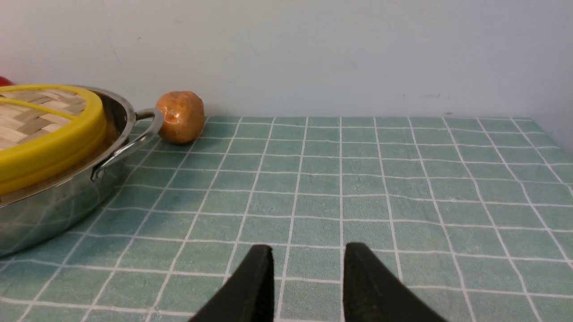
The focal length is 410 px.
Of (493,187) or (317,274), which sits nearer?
(317,274)

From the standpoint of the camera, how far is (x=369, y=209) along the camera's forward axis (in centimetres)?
40.3

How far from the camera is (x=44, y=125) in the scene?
373 millimetres

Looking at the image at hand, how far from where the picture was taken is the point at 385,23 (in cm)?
50.6

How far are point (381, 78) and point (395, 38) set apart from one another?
55mm

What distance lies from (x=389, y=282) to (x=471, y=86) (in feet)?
1.721

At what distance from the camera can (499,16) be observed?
49.0 cm

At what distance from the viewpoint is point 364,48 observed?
525 mm

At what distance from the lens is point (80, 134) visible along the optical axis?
372 millimetres

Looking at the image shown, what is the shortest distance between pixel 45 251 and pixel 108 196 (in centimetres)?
8.7

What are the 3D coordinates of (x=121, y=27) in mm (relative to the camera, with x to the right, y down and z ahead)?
(-227, -185, 534)

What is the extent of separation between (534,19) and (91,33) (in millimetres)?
561

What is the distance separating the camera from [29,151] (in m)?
0.330

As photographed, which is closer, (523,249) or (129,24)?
(523,249)

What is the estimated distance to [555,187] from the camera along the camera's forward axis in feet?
1.371

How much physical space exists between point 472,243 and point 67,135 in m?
0.367

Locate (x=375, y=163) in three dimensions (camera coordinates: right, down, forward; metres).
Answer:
(0.094, -0.006, 0.474)

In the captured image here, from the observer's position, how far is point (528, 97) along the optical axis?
547mm

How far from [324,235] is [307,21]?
283 mm

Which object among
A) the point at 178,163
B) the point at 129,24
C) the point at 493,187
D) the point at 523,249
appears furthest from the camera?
the point at 129,24

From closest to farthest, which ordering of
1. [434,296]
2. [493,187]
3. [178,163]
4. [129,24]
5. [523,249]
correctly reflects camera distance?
[434,296] → [523,249] → [493,187] → [178,163] → [129,24]

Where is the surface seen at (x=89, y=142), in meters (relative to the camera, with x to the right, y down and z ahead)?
(-0.194, -0.024, 0.385)

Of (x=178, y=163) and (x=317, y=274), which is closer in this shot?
(x=317, y=274)
